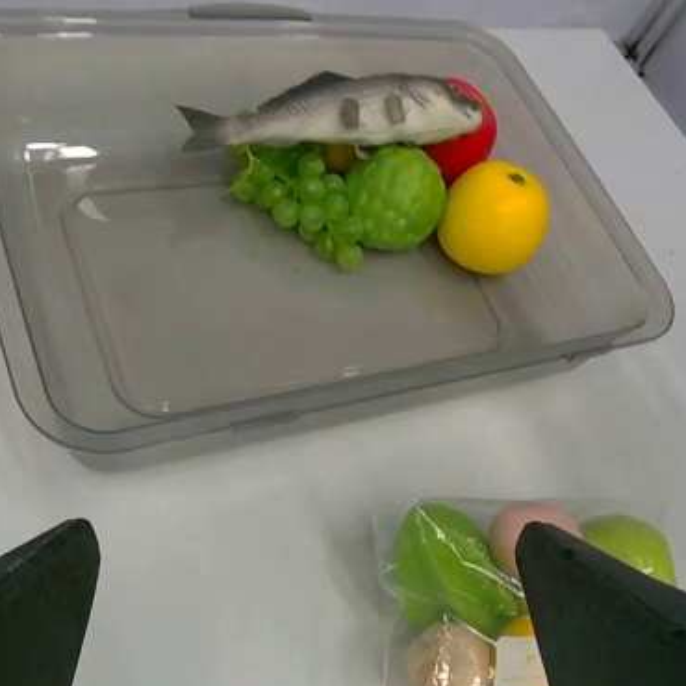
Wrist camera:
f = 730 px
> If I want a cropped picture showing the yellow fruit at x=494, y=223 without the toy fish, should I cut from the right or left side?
left
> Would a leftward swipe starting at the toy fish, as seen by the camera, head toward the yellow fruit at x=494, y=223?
no
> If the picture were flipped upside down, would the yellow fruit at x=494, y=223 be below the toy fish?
no
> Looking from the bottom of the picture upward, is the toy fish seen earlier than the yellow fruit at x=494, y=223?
no
